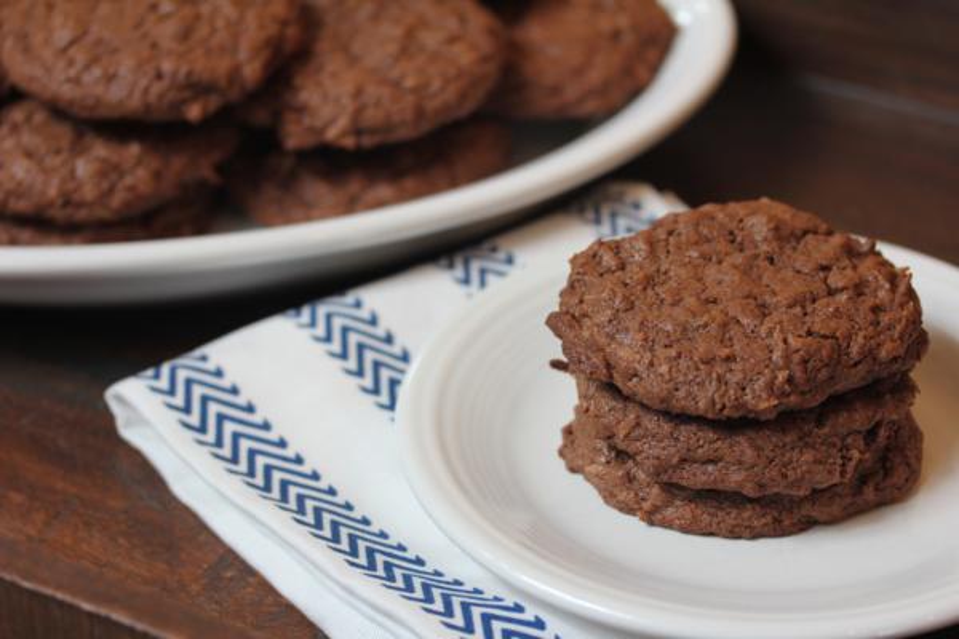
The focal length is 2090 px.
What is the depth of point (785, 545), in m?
0.42
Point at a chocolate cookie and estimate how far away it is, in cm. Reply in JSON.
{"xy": [739, 312], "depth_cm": 41.6}
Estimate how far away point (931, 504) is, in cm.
43.0
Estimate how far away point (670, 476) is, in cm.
42.1
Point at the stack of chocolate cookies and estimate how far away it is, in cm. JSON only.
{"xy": [742, 373], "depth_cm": 40.5}
